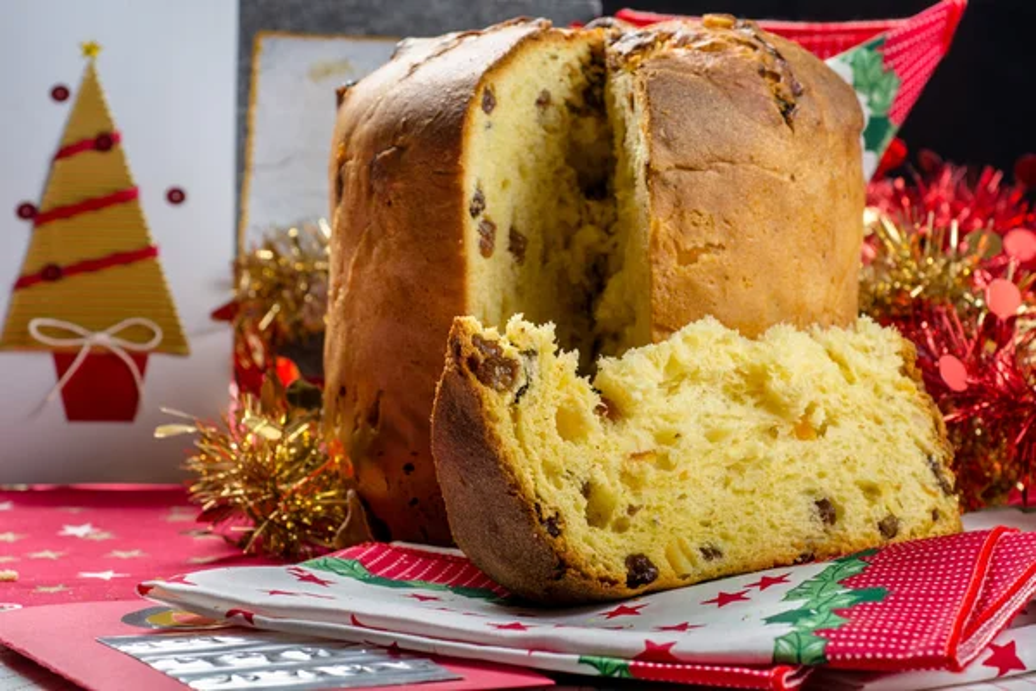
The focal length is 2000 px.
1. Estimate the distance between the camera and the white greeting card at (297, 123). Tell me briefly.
Looks like 783 mm.
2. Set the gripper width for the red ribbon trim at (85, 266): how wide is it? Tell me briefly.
Close to 5 mm.
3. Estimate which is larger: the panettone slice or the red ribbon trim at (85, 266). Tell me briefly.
Probably the panettone slice.
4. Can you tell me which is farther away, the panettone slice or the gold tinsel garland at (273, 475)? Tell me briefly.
The gold tinsel garland is deeper.
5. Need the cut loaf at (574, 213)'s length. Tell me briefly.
That's around 174 mm.
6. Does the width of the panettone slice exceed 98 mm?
Nope
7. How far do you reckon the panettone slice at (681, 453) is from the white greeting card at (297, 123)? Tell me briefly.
About 277 mm apart.
